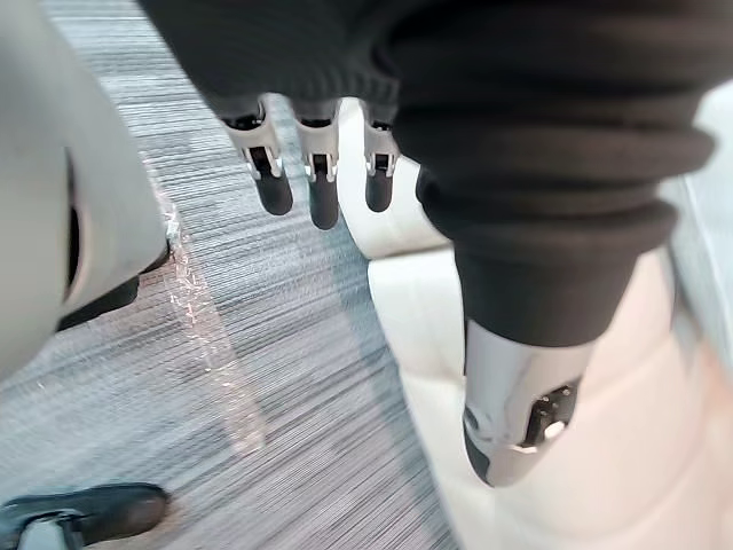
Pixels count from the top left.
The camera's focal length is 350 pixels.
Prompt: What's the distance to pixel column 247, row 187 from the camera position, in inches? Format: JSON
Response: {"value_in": 24.1}

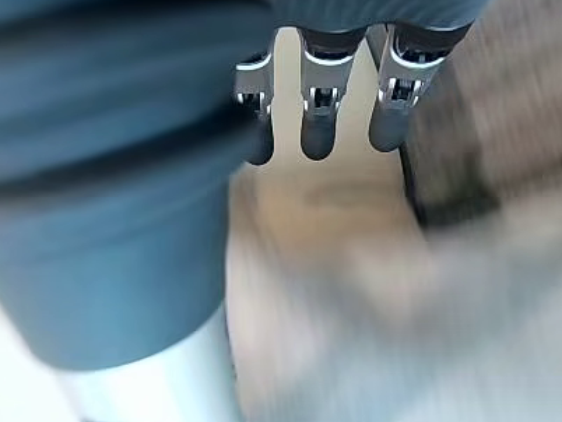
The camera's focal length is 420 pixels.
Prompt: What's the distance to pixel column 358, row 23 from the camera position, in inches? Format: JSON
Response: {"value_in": 3.1}

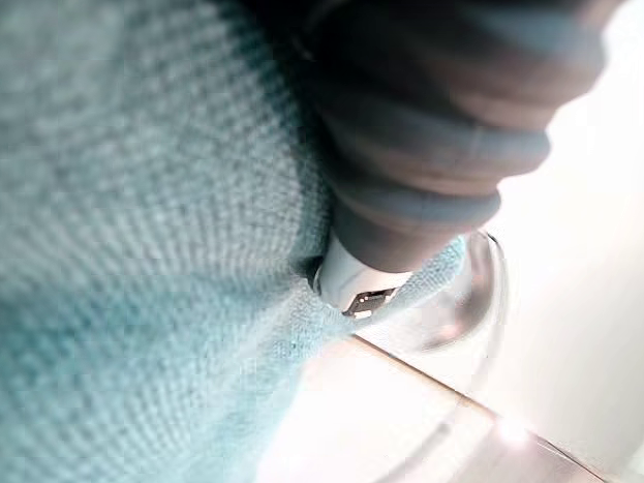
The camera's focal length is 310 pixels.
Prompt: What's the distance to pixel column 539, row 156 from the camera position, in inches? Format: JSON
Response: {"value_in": 2.4}

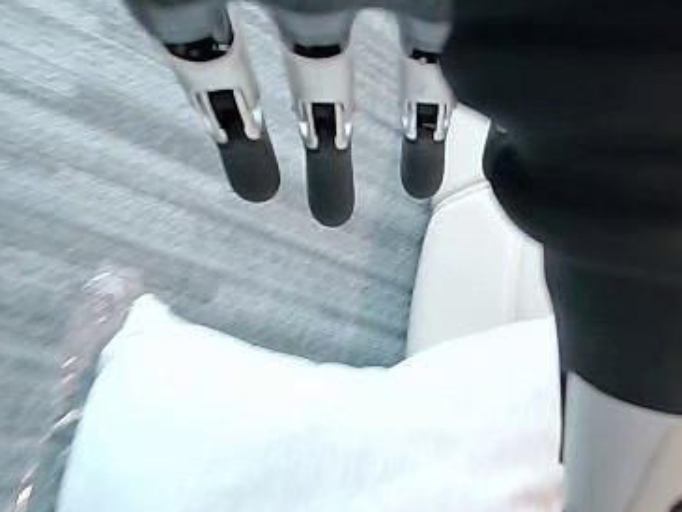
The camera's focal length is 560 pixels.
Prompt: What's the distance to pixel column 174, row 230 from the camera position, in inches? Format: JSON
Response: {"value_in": 23.5}

